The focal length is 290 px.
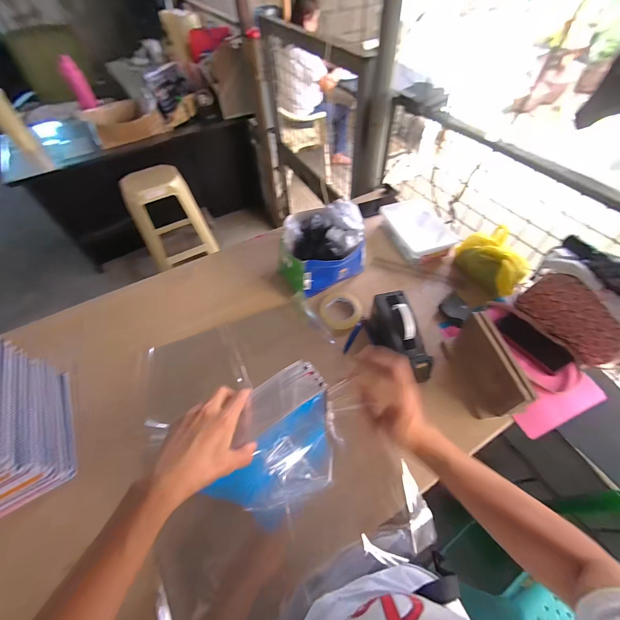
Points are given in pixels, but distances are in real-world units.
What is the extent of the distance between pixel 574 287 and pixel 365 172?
2.654 feet

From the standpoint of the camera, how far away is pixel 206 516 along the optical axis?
0.65 metres

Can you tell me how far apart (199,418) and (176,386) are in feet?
1.38

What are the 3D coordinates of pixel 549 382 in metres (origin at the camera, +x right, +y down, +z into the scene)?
(0.561, 0.170, 0.671)

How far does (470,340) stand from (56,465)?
2.908ft

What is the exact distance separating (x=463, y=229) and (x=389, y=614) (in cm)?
98.2

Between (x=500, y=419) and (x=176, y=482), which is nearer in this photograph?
(x=176, y=482)

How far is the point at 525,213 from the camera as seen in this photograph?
757mm

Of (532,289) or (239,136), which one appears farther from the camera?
(239,136)

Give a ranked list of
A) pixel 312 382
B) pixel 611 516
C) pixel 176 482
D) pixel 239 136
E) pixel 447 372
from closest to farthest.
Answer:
1. pixel 176 482
2. pixel 312 382
3. pixel 447 372
4. pixel 611 516
5. pixel 239 136

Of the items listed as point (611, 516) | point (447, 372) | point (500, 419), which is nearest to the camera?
point (500, 419)

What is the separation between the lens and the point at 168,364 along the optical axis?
71.3 centimetres

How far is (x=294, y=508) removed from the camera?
53.7cm

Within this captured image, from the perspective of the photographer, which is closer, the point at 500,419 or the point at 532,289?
the point at 500,419

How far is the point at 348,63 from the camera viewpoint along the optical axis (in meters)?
0.91

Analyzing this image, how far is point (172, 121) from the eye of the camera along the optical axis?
1.95 metres

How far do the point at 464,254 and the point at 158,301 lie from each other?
0.94 meters

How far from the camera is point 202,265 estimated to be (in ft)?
3.01

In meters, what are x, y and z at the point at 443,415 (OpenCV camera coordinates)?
(0.323, 0.256, 0.693)

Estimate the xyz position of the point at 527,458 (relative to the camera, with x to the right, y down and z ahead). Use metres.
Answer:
(0.812, 0.552, 1.067)

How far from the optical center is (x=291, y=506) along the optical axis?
0.54 metres

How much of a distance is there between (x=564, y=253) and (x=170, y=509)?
887 millimetres

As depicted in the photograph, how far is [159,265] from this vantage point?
2.26 m
